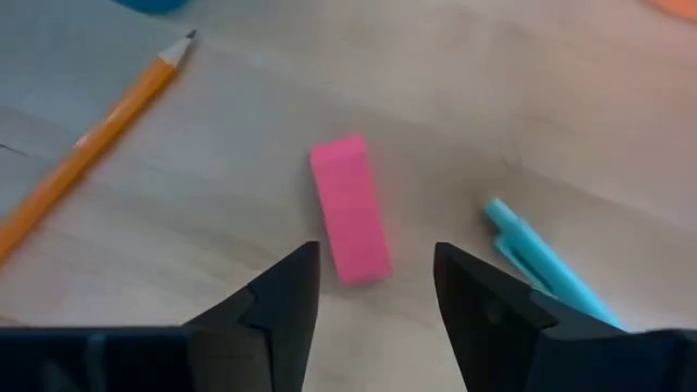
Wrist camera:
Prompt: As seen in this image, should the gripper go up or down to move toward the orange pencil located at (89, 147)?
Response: Up

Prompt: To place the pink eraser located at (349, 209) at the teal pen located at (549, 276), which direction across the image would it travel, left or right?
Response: Right

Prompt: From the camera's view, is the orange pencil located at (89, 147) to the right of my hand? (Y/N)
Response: N

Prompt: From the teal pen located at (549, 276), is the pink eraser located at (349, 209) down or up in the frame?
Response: Up

